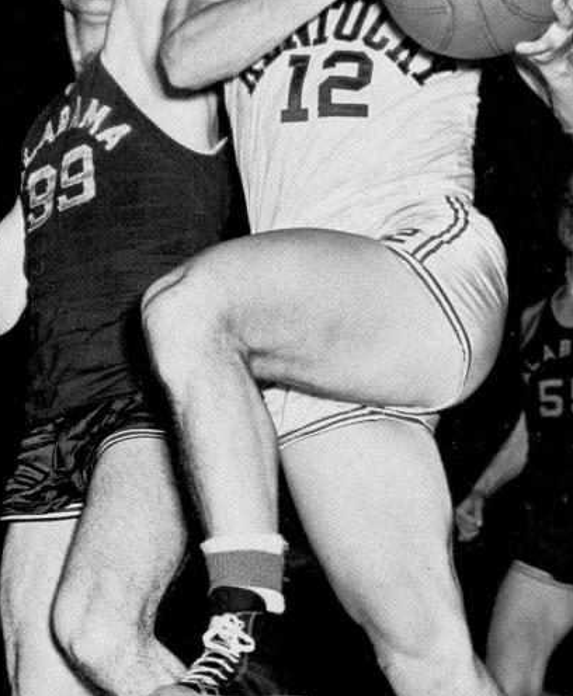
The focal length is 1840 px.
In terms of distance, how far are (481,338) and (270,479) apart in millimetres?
444

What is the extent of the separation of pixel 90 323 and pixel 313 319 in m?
0.90

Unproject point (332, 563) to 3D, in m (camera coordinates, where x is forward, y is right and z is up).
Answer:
(3.09, 0.08, -0.36)

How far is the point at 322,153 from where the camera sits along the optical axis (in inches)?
129

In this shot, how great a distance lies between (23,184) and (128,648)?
1.10 metres

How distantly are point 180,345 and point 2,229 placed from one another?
5.07ft

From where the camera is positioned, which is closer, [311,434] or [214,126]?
[311,434]

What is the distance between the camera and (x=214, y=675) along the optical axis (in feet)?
8.97

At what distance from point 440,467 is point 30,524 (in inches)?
36.3

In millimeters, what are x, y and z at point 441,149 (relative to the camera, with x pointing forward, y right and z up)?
(3315, 279, 357)

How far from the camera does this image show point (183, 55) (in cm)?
315

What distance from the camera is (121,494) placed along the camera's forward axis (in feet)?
11.2

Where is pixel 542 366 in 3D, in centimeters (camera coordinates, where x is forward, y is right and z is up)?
(609, 84, -6)

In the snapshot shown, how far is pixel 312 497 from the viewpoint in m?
3.13

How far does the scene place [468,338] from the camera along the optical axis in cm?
304

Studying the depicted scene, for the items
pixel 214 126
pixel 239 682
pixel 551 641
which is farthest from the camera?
pixel 551 641

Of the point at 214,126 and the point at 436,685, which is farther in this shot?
the point at 214,126

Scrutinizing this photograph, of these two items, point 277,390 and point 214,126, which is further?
point 214,126

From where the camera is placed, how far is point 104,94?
3776mm

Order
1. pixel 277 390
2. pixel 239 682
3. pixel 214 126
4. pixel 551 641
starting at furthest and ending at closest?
pixel 551 641, pixel 214 126, pixel 277 390, pixel 239 682

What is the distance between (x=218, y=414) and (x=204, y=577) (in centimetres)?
620

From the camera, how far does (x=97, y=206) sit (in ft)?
12.1

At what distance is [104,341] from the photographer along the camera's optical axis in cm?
365
